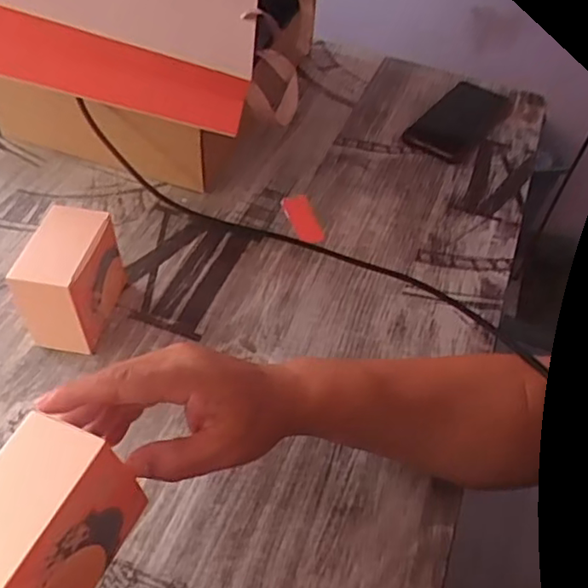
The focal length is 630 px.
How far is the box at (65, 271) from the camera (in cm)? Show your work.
Edge pixels: (63, 205), (63, 351)
Real size ≈ 12.2 cm
Size in the image = 351 − 205 = 146 px
Distance = focal length × real size / size in the image = 630 × 12.2 / 146 = 52.6 cm
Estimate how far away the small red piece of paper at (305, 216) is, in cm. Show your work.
Edge pixels: (293, 196), (315, 244)
Real size ≈ 5.5 cm
Size in the image = √((315 − 293)² + (244 − 196)²) = 53 px
Distance = focal length × real size / size in the image = 630 × 5.5 / 53 = 65.4 cm
